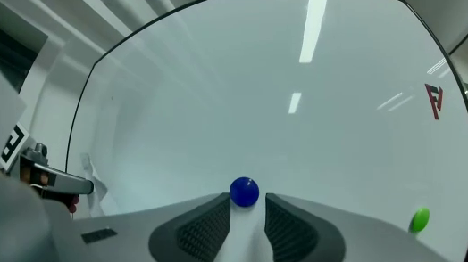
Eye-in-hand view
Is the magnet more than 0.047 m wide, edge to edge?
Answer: No.
